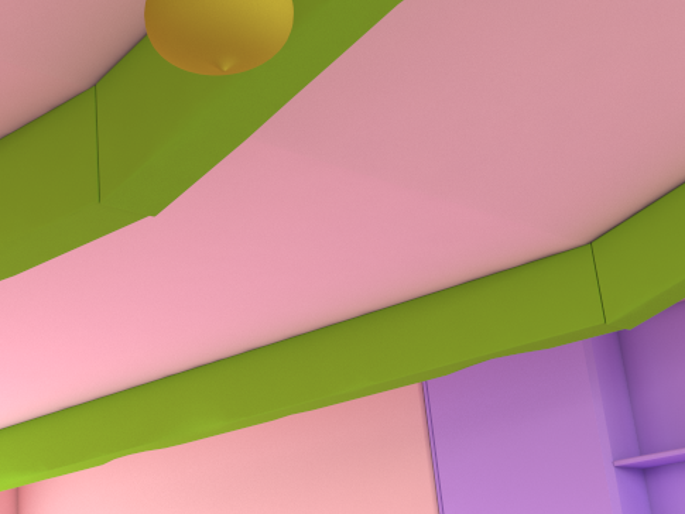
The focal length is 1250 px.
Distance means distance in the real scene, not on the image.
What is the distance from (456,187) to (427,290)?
100 centimetres

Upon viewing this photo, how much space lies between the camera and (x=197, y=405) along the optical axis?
525 cm

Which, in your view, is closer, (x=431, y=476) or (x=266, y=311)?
(x=266, y=311)

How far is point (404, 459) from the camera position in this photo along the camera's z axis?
550cm

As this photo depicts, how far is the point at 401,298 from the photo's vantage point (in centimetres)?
456

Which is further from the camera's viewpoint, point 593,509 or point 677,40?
point 593,509

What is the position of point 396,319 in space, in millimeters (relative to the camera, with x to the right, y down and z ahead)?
(194, 227, 4611)

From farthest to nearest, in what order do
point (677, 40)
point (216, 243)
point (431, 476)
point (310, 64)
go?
point (431, 476)
point (216, 243)
point (677, 40)
point (310, 64)

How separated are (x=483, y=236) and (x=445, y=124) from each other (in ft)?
2.60

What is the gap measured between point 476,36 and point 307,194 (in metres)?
0.73

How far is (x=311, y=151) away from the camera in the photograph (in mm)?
3142

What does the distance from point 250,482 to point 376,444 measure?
31.4 inches

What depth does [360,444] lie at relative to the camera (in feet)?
18.6

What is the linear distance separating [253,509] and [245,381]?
1192mm

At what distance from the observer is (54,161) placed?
2.68 m

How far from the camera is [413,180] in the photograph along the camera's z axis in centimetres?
342

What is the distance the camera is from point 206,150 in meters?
2.50

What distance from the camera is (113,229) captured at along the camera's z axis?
273cm

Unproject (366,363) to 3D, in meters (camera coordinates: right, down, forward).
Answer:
(0.09, 0.39, 4.67)

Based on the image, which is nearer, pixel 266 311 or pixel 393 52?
pixel 393 52

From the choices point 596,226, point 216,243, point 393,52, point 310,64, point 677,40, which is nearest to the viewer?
point 310,64

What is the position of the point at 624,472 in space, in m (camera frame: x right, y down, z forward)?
(1.07, 0.82, 4.90)

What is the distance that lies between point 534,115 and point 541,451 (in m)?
2.08
